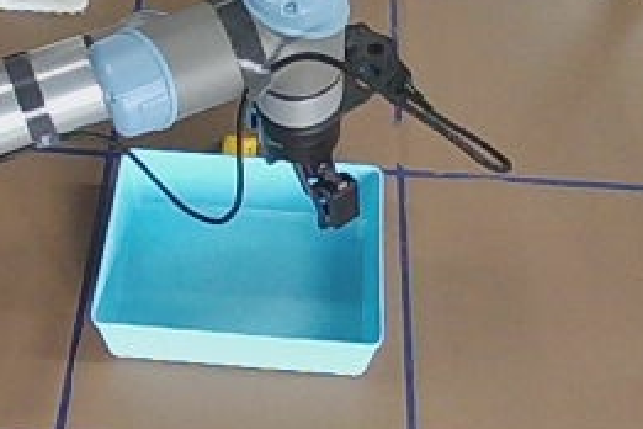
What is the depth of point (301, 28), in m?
0.64
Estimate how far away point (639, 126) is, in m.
1.28
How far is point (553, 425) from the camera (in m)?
1.04
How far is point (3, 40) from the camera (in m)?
1.38
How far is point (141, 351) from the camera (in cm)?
106.9
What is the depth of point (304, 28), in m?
0.64
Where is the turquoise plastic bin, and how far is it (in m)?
(267, 287), 1.129 m
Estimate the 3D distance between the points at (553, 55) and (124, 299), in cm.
74.2
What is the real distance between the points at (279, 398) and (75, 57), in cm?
49.7
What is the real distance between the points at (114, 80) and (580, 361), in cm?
72.5
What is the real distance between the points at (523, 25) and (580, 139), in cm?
22.5
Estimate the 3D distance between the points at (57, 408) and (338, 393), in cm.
32.5
